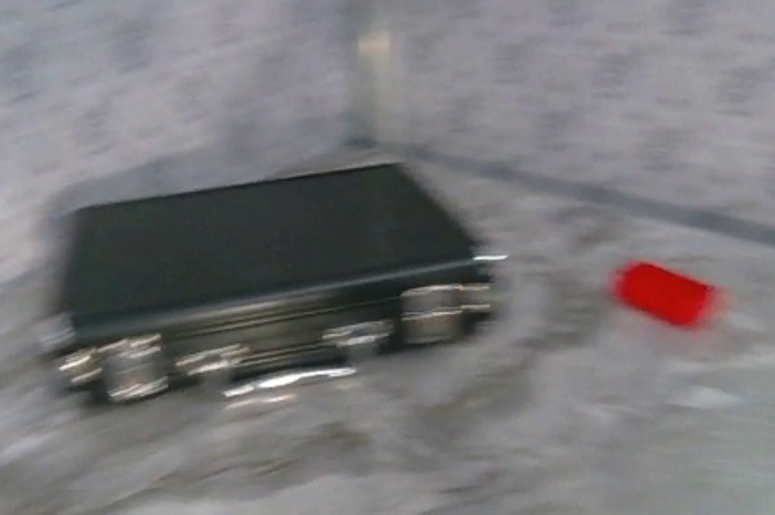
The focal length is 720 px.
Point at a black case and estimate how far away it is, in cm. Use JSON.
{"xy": [291, 273], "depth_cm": 46.9}
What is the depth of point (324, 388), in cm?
47.3
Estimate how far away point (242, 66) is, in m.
0.768
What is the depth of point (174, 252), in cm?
50.7
